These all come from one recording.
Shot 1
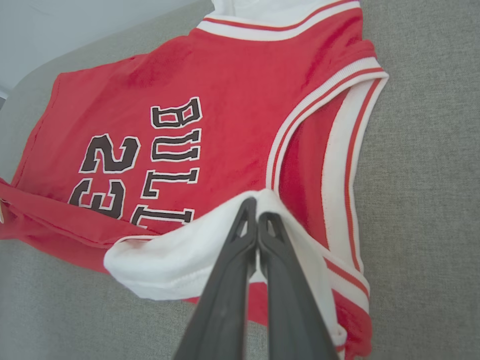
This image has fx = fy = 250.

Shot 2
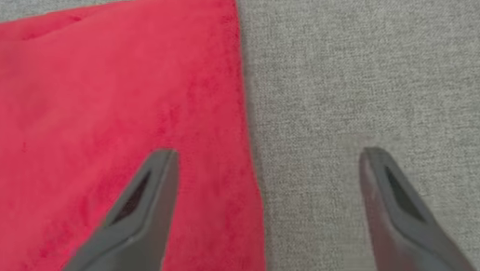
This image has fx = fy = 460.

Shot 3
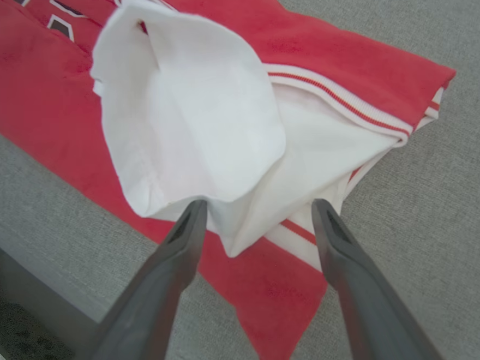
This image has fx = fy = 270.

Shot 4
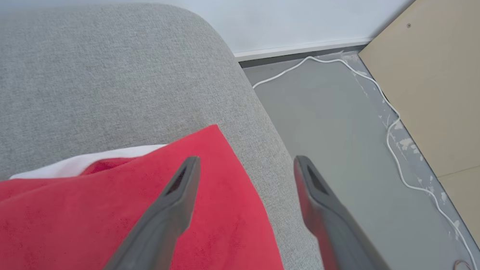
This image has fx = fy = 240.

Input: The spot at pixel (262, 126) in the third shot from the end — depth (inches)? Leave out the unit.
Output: 7.0
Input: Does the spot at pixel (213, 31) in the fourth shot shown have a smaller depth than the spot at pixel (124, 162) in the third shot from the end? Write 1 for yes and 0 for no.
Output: 0
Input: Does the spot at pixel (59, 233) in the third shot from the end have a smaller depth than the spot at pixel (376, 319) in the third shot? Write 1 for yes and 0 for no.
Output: 0
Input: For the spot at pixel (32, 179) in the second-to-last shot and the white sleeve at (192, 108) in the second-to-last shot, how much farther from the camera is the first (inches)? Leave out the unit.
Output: 1.8
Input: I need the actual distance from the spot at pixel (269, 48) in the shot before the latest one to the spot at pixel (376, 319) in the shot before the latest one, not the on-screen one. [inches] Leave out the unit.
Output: 5.2
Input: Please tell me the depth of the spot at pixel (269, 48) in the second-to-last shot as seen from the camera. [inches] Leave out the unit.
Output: 5.6
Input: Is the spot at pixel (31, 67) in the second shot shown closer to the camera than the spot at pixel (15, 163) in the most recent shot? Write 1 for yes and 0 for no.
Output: 0
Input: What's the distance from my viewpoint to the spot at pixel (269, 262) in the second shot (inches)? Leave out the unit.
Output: 6.7
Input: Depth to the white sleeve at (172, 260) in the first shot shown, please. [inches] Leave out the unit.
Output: 5.6
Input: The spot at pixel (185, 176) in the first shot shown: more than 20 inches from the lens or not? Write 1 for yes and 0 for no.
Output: 0
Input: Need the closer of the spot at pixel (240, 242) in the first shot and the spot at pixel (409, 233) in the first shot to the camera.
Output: spot at pixel (240, 242) in the first shot
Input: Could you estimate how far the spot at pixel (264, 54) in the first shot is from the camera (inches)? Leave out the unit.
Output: 8.0
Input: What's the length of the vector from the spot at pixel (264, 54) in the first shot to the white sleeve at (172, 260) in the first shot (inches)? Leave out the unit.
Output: 6.8
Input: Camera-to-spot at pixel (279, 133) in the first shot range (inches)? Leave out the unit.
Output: 6.9
